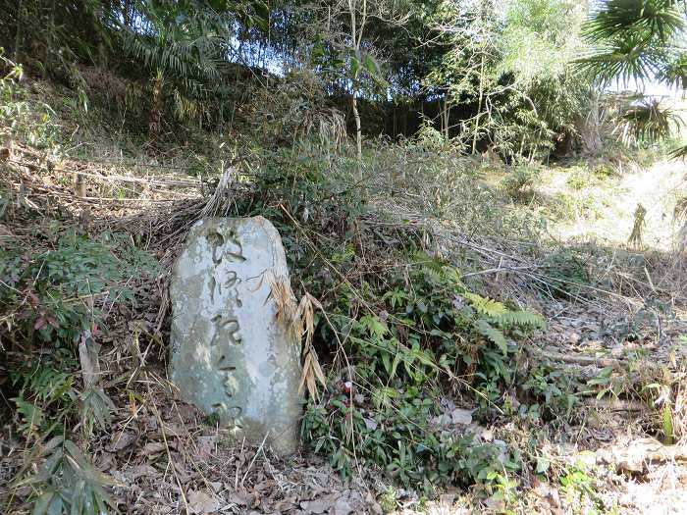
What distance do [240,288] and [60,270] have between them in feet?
2.77

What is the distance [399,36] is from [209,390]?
30.0 feet

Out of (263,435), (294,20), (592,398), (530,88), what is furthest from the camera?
(530,88)

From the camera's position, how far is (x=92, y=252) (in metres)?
2.37

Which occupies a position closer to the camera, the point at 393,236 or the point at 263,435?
the point at 263,435

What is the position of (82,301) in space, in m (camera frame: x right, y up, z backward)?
(-1.22, -0.21, -2.12)

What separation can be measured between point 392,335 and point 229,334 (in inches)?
39.5

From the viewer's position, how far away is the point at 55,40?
4879 mm

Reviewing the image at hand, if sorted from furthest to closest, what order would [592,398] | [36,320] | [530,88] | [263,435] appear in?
[530,88] → [592,398] → [263,435] → [36,320]

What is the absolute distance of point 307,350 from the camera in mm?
2461

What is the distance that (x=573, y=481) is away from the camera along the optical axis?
89.5 inches

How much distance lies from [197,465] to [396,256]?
190cm

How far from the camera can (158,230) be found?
329 centimetres

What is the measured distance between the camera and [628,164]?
9.59 meters

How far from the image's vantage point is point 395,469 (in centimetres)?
229

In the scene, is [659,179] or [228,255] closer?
[228,255]

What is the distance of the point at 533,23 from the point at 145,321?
32.6 ft

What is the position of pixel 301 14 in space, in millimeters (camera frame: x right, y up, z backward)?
(-701, 4092, -7625)

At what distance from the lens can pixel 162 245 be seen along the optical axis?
10.4 feet

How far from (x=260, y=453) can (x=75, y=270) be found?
127cm

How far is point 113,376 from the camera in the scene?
2277 mm

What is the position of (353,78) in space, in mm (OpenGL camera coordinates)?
(114, 1975, -5016)

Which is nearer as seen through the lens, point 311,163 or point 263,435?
point 263,435
